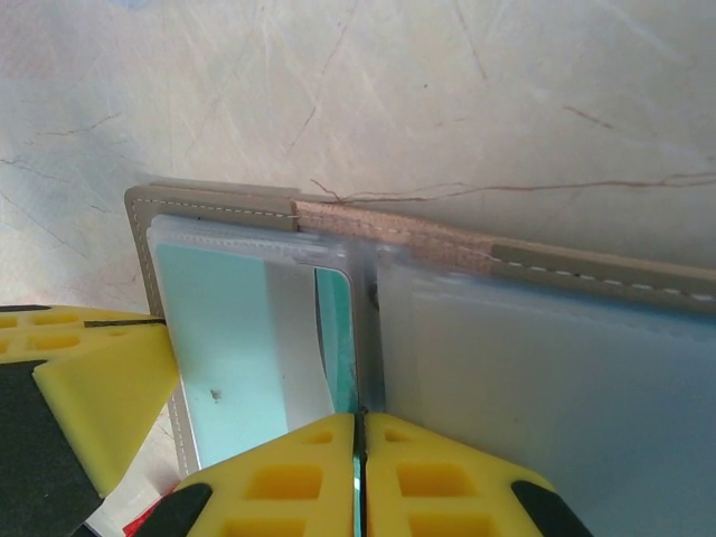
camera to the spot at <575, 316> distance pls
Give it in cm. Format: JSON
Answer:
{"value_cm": 6.1}
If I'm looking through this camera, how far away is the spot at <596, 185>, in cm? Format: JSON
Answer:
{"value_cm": 6.2}
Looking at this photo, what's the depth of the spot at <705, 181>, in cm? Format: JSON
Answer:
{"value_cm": 5.5}
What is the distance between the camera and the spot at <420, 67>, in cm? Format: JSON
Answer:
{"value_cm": 6.9}
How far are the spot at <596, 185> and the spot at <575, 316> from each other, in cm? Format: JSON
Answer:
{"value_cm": 1.9}
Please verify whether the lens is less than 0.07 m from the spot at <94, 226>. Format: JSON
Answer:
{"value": false}
